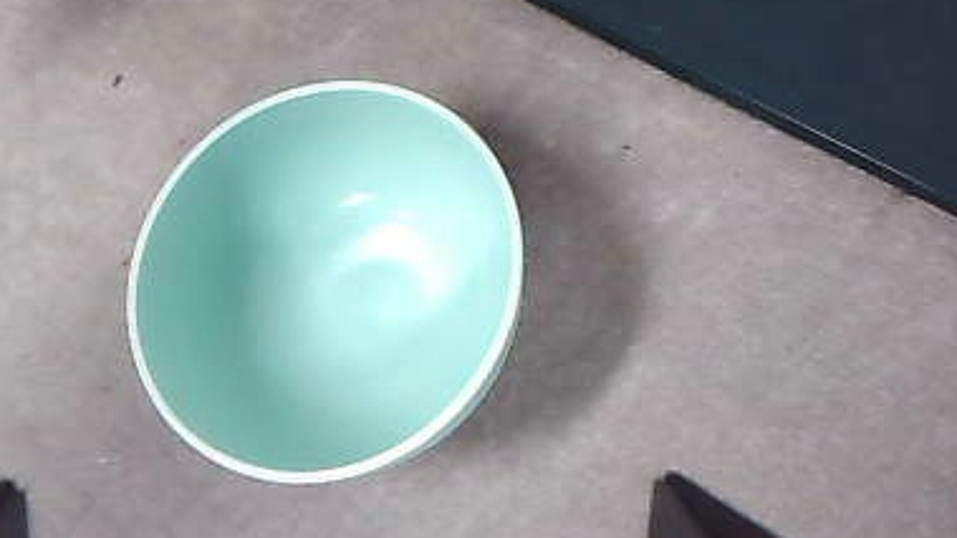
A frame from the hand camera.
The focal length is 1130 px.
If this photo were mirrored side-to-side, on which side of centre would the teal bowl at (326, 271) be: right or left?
right
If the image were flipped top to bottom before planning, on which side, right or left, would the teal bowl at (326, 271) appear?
left
